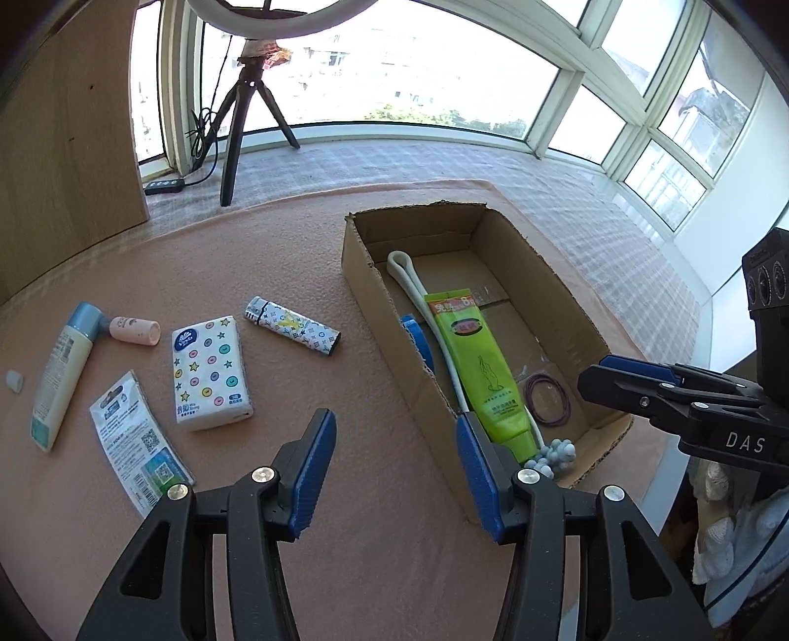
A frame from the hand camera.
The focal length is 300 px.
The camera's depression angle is 52°.
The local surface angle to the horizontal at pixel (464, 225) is 85°.
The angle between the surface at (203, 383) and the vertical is 88°.
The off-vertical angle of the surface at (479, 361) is 79°.
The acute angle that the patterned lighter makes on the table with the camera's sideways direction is 19°.
